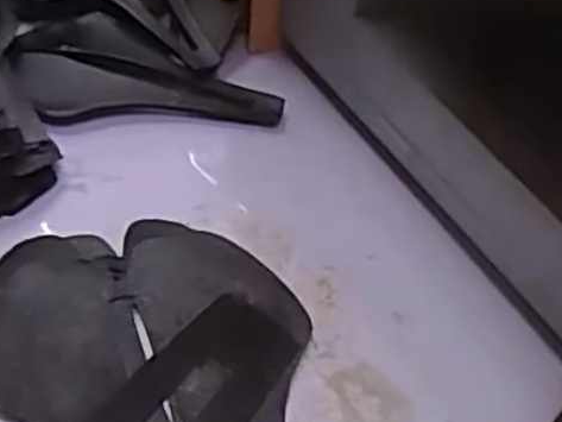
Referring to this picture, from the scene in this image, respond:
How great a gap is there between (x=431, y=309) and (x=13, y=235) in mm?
289

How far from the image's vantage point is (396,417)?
52.6 cm

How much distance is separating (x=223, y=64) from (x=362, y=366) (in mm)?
311

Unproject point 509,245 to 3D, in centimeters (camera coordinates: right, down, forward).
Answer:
(16.0, 2.5, 61.5)

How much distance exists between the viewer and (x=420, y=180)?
67.5 centimetres

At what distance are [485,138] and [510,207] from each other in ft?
0.168

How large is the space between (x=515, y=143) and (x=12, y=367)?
0.357 meters

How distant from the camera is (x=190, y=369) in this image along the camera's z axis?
0.790 feet

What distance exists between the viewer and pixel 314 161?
69.2 cm

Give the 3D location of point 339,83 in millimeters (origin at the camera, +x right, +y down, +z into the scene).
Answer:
(47, -102, 724)

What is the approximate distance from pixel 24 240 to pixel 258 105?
9.28 inches

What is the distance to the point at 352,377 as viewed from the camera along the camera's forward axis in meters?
0.547

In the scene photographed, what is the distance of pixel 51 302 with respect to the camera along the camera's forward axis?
0.540 m

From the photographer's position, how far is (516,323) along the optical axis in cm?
58.9

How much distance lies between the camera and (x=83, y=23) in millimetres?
758

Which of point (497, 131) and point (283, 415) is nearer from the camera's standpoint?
point (283, 415)

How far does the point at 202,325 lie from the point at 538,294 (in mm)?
408

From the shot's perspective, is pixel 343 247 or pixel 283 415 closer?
pixel 283 415

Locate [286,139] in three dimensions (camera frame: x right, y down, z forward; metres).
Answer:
(0.005, -0.057, 0.715)

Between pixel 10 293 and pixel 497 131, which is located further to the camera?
pixel 497 131

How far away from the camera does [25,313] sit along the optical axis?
1.746 feet
